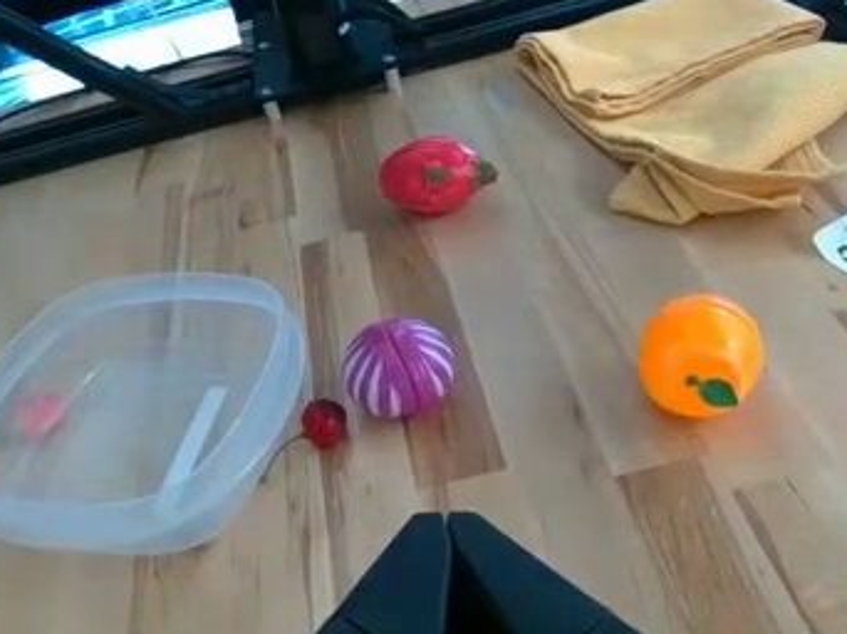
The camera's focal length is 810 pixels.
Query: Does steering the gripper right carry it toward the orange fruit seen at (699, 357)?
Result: yes
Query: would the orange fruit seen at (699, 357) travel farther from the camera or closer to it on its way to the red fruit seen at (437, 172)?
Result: farther
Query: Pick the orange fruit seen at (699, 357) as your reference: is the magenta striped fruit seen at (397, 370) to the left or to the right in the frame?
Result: left
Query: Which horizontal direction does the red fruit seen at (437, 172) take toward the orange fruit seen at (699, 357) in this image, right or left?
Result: right
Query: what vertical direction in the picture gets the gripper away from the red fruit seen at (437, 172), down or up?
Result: down
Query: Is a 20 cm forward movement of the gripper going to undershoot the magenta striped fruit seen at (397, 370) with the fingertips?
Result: yes
